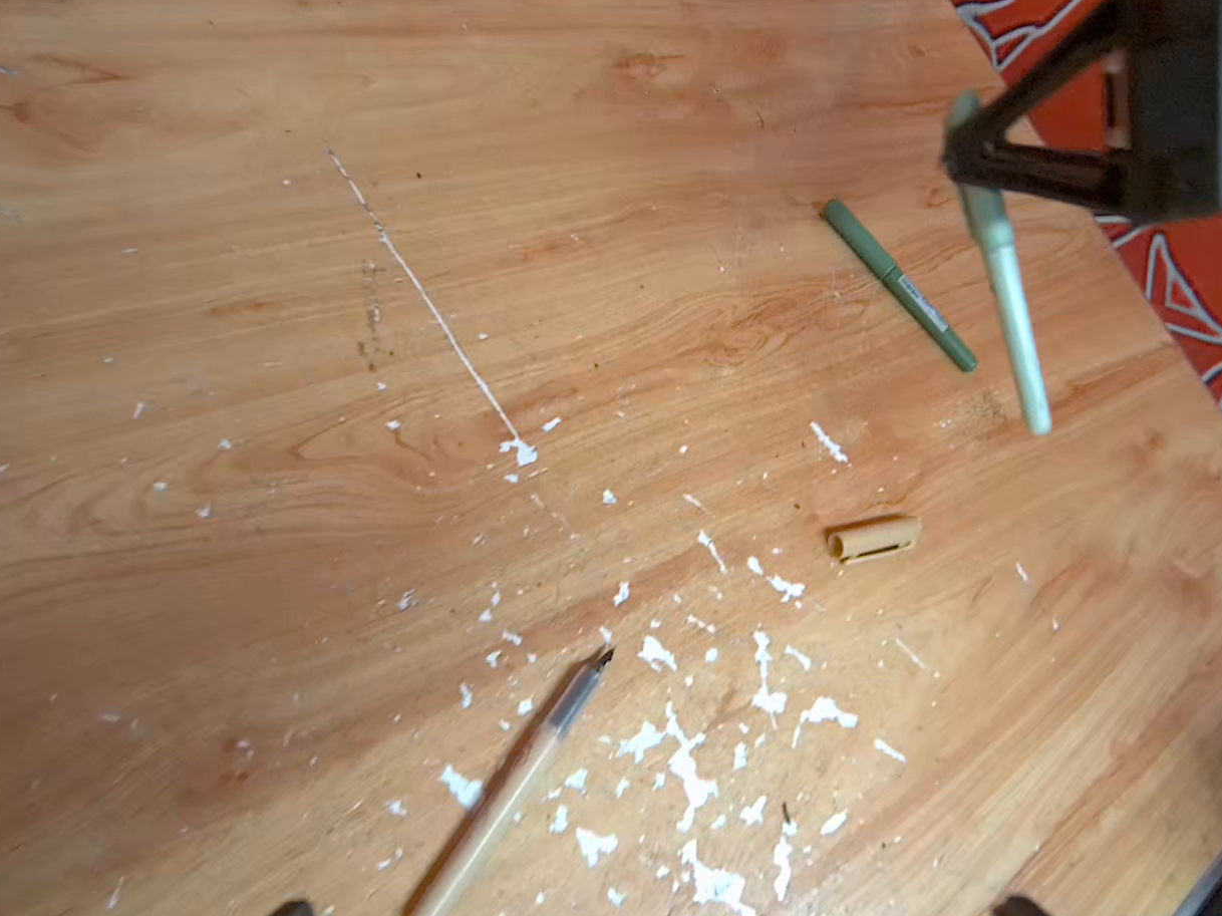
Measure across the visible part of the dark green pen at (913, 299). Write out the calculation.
Real size ≈ 13.8 cm
Edge pixels: (828, 204), (974, 367)
Size in pixels = √((974 - 828)² + (367 - 204)²) = 219 px
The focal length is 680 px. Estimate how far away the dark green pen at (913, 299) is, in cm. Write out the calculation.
Depth = focal length · real size / size in pixels = 680 · 13.8 / 219 = 42.8 cm
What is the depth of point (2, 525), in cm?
23.9
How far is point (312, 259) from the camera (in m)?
0.313
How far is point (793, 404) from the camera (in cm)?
38.5
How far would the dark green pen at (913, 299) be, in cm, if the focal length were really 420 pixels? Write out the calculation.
Depth = focal length · real size / size in pixels = 420 · 13.8 / 219 = 26.5 cm
